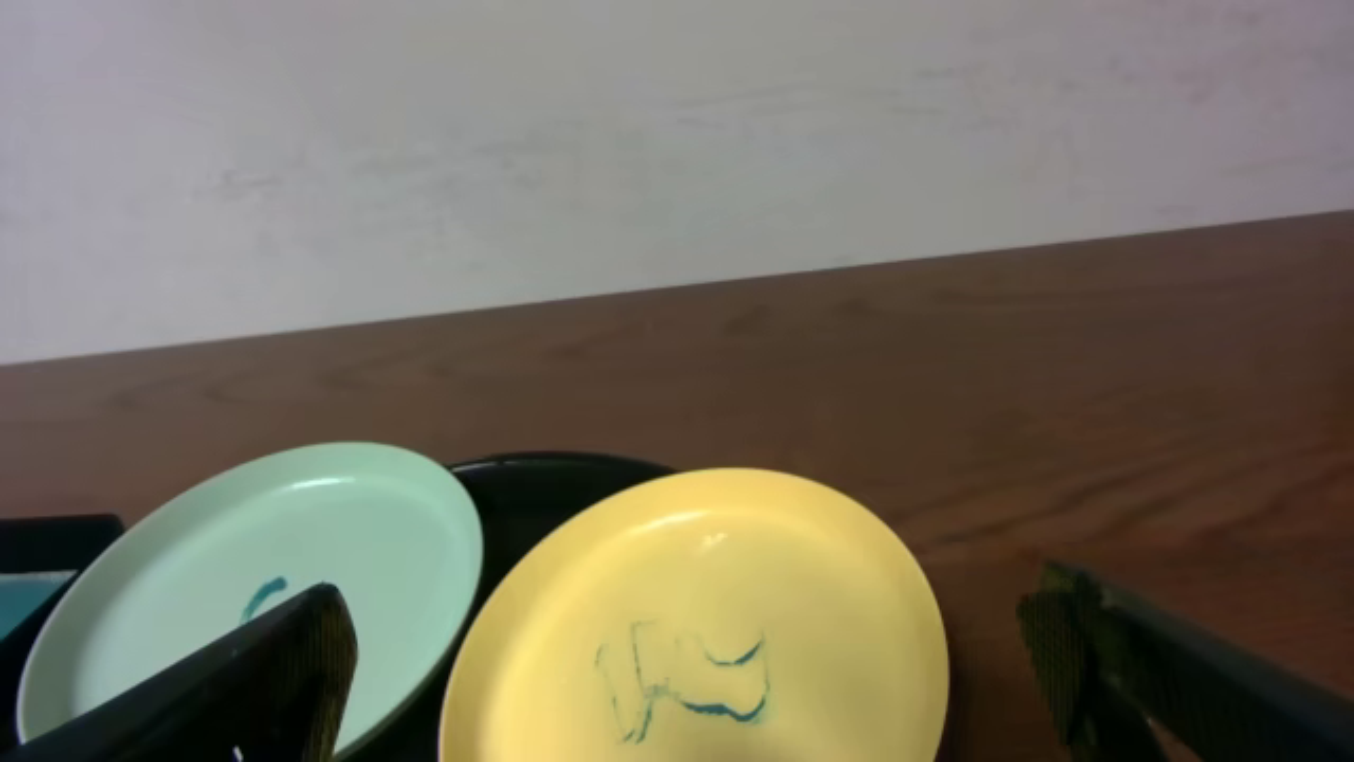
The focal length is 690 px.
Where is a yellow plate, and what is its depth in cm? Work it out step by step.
Pixel: (711, 627)
Edges: (481, 615), (938, 615)
Size in the image = 938 - 481 = 457 px
True size: about 17.8 cm
Distance = focal length * true size / size in the image = 690 * 17.8 / 457 = 26.9 cm
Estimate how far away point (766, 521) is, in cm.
31.0
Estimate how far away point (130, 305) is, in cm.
64.5
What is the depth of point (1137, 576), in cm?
29.0
